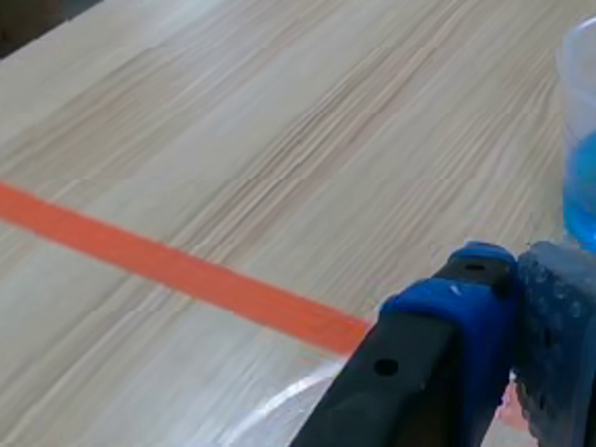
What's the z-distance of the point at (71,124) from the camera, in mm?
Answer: 477 mm
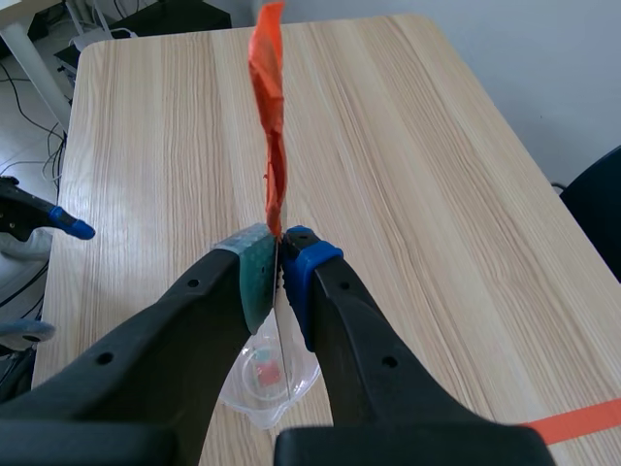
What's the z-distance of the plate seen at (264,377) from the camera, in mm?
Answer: 344 mm
